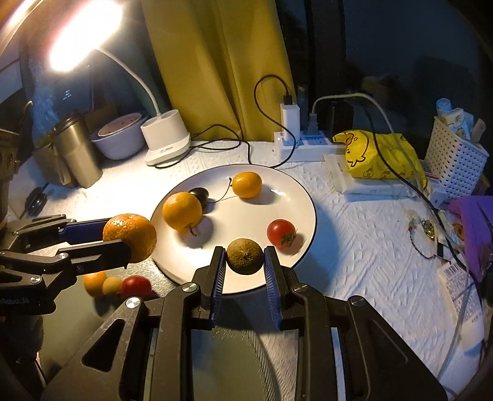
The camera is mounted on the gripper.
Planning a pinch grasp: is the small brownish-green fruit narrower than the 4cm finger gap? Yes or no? yes
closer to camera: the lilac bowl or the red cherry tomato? red cherry tomato
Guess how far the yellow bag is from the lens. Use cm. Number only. 18.7
